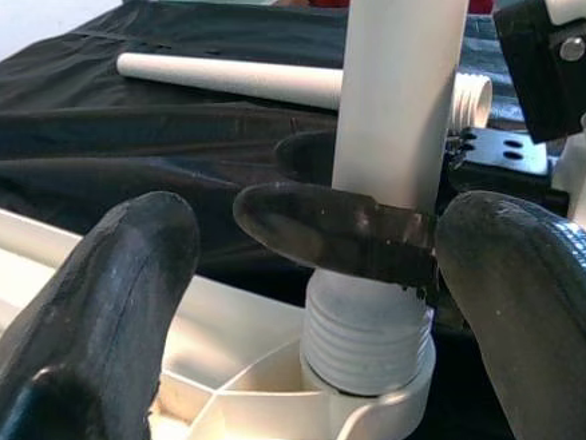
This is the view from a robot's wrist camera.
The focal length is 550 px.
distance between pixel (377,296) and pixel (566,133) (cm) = 8.0
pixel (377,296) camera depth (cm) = 19.4
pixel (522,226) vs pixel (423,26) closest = pixel (522,226)
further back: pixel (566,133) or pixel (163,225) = pixel (566,133)
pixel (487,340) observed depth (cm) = 8.7
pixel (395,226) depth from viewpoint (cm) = 15.9
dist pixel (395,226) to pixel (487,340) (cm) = 7.4
